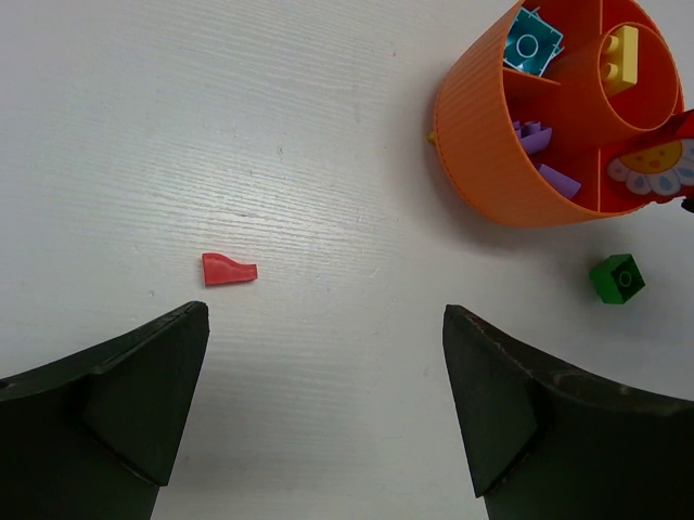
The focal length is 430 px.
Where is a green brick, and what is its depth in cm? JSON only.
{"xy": [617, 278], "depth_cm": 35.6}
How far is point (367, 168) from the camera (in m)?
0.309
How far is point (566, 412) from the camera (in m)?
0.067
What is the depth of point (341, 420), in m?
0.293
